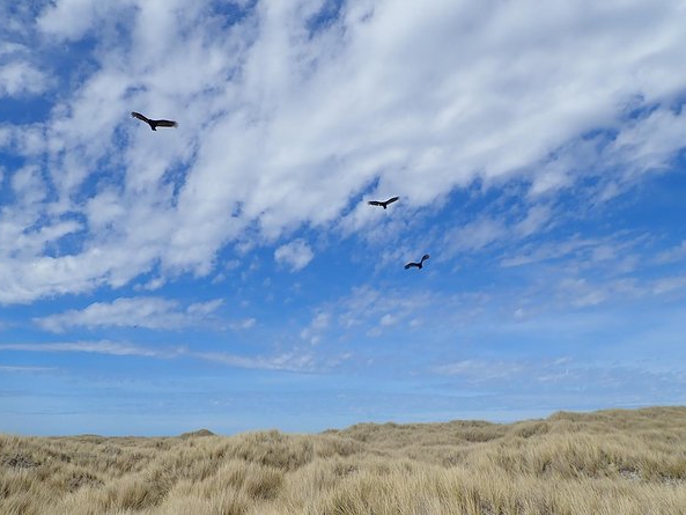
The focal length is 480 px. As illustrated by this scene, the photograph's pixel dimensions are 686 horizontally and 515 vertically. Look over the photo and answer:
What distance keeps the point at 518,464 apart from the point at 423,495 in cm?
609

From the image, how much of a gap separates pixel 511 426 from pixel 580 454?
24500 millimetres

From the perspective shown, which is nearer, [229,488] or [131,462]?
[229,488]

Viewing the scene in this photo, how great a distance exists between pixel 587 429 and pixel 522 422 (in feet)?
24.0

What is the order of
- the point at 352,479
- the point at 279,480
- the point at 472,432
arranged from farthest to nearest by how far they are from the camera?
the point at 472,432 > the point at 279,480 > the point at 352,479

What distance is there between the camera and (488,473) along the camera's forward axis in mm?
8204

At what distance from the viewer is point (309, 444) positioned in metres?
15.5

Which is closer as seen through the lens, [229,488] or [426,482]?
[426,482]

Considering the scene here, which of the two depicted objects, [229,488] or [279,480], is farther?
[279,480]

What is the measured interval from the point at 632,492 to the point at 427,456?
13.7m

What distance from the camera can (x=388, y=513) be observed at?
18.3ft

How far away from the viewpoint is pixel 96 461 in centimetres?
1593

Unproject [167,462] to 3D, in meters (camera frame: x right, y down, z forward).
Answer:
(-4.73, 5.51, 12.89)

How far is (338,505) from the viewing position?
20.7 feet

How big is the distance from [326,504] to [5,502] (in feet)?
21.6

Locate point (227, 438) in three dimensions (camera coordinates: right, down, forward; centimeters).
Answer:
(-380, 593, 1576)

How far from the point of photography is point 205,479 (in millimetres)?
10887

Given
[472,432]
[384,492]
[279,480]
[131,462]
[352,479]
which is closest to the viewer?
[384,492]

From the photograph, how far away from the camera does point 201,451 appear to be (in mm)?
13967

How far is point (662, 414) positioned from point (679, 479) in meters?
31.5

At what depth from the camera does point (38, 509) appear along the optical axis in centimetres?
877

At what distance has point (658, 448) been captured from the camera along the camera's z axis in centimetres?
1270

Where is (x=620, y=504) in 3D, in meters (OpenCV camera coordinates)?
(2.89, 2.57, 5.06)
